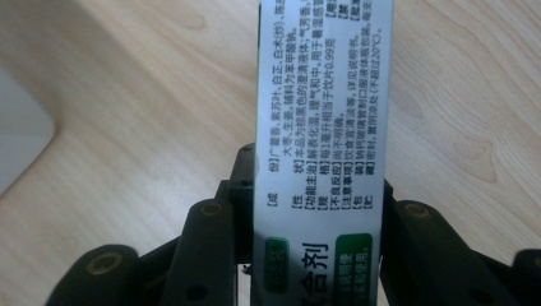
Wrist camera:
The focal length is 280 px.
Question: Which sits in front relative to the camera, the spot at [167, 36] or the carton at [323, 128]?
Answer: That would be the carton at [323, 128].

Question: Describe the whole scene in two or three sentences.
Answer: A black robotic gripper holds a narrow white and green box covered in printed Chinese text. Behind it is a light wood-grain surface. Part of a plain white object shows at the left edge.

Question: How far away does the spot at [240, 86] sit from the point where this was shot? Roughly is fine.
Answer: 183 millimeters.

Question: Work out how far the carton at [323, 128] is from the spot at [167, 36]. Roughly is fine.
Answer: The distance is about 157 millimeters.

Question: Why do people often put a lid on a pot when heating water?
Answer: A lid keeps the heat in, so the water boils sooner.

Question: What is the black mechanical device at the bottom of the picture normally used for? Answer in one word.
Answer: Gripping

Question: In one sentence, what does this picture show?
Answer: It shows a black gripper holding a slim white box with Chinese writing above a pale wooden surface.

